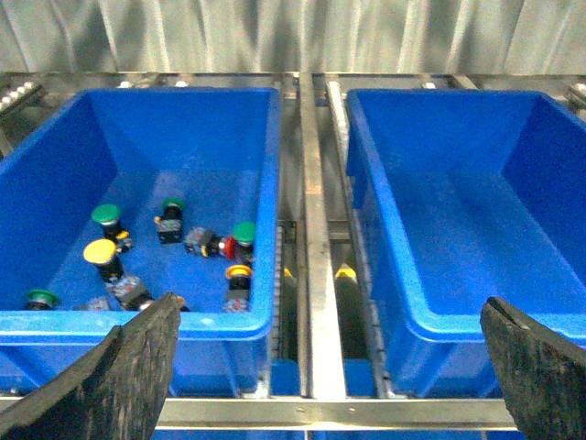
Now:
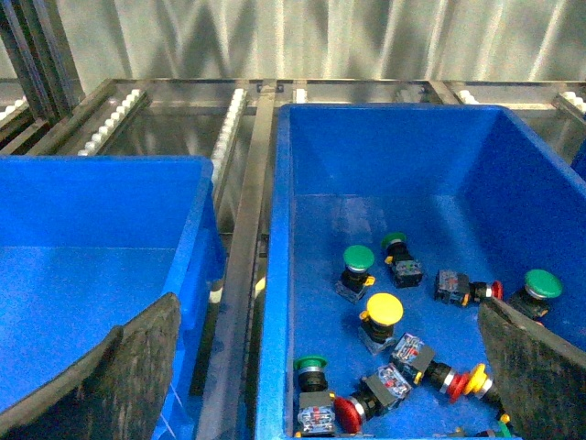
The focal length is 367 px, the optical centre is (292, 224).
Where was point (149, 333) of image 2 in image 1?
on the gripper
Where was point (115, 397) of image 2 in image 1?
on the gripper
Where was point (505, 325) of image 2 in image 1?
on the gripper
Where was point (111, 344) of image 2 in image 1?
on the gripper
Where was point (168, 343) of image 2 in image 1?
on the gripper
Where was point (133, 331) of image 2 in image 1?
on the gripper
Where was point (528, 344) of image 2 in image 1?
on the gripper
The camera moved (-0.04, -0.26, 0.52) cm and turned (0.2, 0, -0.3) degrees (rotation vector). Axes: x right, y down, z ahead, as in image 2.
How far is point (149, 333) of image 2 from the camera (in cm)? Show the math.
In image 1: it moves with the camera, so can't triangulate
Estimated depth ≈ 8.3 cm
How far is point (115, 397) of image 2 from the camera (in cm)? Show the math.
In image 1: it moves with the camera, so can't triangulate
Estimated depth ≈ 7.2 cm
